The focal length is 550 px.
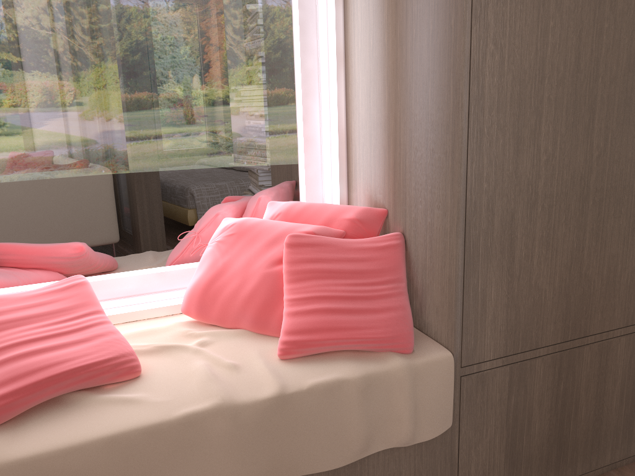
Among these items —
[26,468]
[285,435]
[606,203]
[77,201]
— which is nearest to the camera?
[26,468]

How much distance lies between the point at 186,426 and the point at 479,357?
746mm

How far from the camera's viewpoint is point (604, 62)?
1375 millimetres

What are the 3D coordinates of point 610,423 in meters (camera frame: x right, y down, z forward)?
(0.89, 0.57, 1.67)

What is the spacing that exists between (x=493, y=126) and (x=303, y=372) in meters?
0.73

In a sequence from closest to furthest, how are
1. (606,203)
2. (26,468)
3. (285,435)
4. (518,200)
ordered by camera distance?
(26,468) → (285,435) → (518,200) → (606,203)

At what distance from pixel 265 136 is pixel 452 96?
74cm

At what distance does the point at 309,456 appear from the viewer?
1.26 m

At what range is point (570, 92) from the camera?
53.2 inches

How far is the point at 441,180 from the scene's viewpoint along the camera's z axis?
1339 mm

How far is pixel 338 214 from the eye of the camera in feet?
5.33

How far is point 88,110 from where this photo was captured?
1600mm

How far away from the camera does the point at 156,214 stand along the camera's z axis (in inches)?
68.3

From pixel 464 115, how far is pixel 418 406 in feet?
2.30

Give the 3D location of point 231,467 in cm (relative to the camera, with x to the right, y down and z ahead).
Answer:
(-18, 49, 118)

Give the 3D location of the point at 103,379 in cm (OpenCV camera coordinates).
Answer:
(-48, 32, 123)

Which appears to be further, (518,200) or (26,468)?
(518,200)

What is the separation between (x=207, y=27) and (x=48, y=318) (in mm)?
963

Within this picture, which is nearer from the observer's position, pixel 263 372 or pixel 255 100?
pixel 263 372

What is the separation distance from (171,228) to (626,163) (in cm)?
134

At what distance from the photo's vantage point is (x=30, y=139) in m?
1.56

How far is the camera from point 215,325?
157 centimetres

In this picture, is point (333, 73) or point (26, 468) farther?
point (333, 73)
